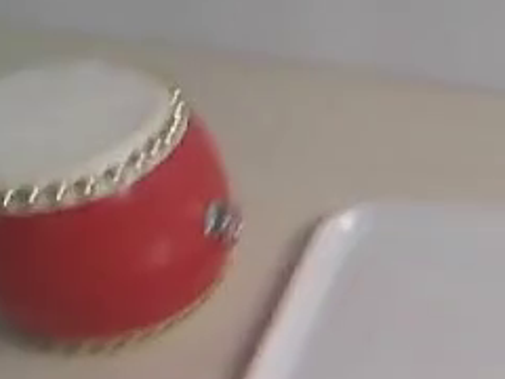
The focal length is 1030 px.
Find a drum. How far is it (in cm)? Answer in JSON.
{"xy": [76, 182], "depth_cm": 45.6}
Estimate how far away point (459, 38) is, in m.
0.655
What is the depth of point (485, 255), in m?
0.543
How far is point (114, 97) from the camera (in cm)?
49.7
